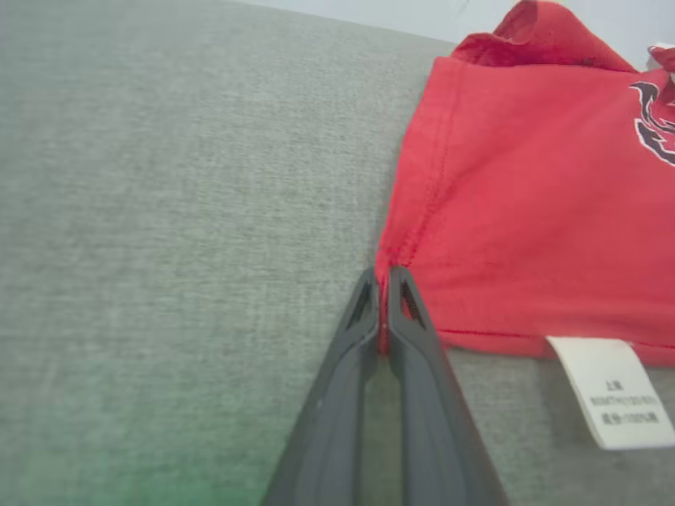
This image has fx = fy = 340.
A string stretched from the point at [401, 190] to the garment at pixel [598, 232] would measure 8.6 cm.
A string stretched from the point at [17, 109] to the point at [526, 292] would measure 20.0 cm.
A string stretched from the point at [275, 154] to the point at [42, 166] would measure 7.6 cm.
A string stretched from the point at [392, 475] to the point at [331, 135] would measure 12.6 cm.
